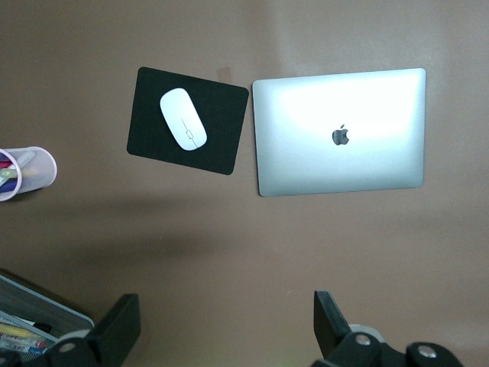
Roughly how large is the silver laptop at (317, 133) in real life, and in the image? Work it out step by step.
True size: about 29.7 cm
Endpoints: (256, 138), (423, 127)
Apparent size = sqrt((423 - 256)^2 + (138 - 127)^2) = 167 px
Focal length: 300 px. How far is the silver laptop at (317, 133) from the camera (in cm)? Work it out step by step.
Distance from the camera = focal length * true size / apparent size = 300 * 29.7 / 167 = 53.4 cm
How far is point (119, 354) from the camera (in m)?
0.127
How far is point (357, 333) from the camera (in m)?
0.110
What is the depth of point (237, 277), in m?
0.591
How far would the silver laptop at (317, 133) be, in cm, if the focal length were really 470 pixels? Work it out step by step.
Distance from the camera = focal length * true size / apparent size = 470 * 29.7 / 167 = 83.6 cm
